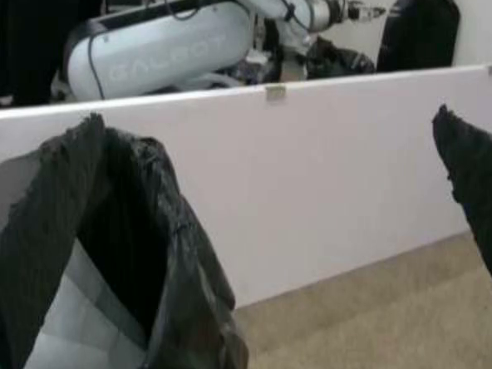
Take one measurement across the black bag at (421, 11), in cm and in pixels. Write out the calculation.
Actual size ≈ 25.5 cm
Edge pixels: (392, 6), (460, 18)
Size in pixels = √((460 - 392)² + (18 - 6)²) = 69 px
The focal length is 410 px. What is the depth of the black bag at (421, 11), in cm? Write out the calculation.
Depth = focal length · actual size / size in pixels = 410 · 25.5 / 69 = 151.5 cm
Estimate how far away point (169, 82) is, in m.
1.115
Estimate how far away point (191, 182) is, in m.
0.803
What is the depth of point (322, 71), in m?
1.519
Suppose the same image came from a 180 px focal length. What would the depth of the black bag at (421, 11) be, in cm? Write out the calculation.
Depth = focal length · actual size / size in pixels = 180 · 25.5 / 69 = 66.5 cm
